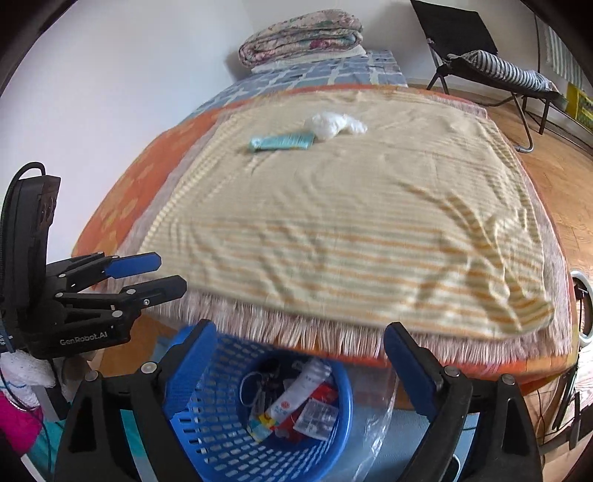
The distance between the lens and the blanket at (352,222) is 9 inches.
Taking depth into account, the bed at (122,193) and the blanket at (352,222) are 26 inches apart.
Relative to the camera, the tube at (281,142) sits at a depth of 12 inches.
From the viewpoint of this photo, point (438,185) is 9 inches away.
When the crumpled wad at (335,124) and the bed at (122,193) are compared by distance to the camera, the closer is the crumpled wad.
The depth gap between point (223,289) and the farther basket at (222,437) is 2 inches.
